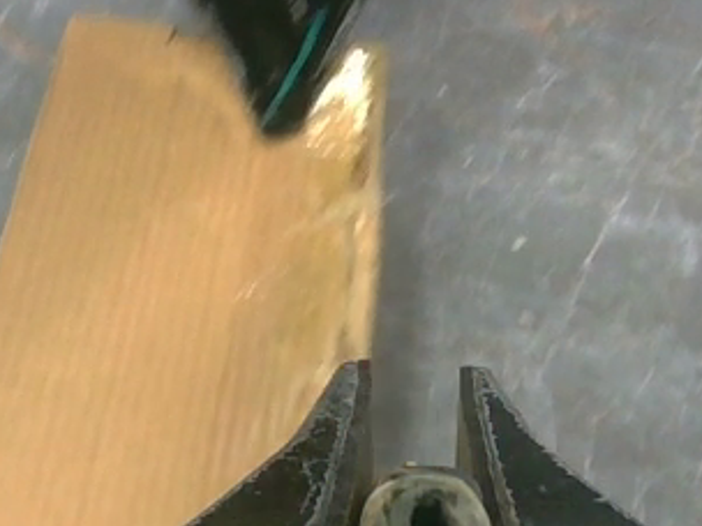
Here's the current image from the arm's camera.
1. how about the spot at pixel <449, 508>, is it farther than 5.2 cm from the camera
Return a boolean.
True
2. Hey, which is nearer the camera, the spot at pixel <213, 250> or the spot at pixel <553, 261>?
spot at pixel <213, 250>
3. Work out how far the spot at pixel <389, 356> is from the camera's viewpoint. Use centimetres.
27.8
4. depth of the spot at pixel <652, 386>
Use centimetres.
27.2
5. Where along the depth axis is the spot at pixel <227, 79>, counting from the camera? Use centimetres.
26.4
6. What is the true 3D distance from the spot at pixel <389, 356> to the spot at pixel <553, 261>? Use centimetres.
6.2
7. What's the camera depth reading for the spot at pixel <68, 86>? Use centimetres.
26.2
